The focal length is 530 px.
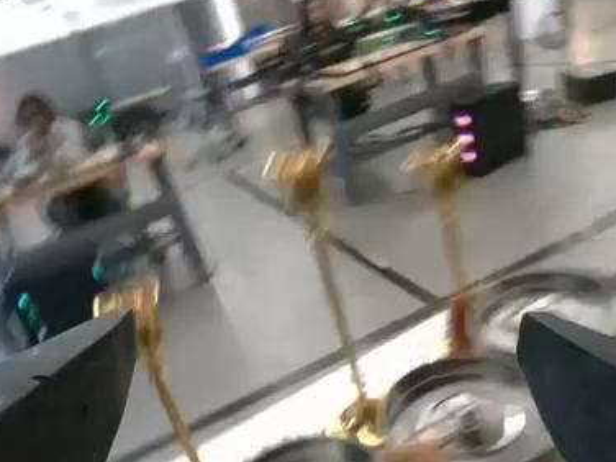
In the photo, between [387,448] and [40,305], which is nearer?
[387,448]

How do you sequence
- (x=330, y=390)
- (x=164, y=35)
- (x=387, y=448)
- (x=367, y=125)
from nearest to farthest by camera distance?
(x=387, y=448)
(x=330, y=390)
(x=367, y=125)
(x=164, y=35)

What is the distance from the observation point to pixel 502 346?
0.272 meters

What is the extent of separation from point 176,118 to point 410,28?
74.81 inches

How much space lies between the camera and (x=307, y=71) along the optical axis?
3.628 meters

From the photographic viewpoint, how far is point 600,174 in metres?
3.093

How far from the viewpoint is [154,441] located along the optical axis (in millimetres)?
1977

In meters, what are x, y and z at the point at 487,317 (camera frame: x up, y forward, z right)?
(-0.047, 0.291, 0.097)

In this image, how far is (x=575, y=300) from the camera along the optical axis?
280 millimetres

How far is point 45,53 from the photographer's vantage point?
372.0 cm

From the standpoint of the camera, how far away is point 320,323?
8.189 feet

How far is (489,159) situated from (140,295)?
3.561 metres

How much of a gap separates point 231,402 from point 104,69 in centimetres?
283.7

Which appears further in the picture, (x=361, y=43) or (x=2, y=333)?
(x=361, y=43)

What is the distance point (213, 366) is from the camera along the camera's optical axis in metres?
2.385

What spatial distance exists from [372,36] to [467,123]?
0.873 metres

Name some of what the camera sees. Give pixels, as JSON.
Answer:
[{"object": "gold sticks", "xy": [323, 264]}, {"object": "squat holders", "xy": [457, 415]}]

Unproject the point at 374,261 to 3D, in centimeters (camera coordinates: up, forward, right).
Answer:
(-16.8, 293.0, 36.0)
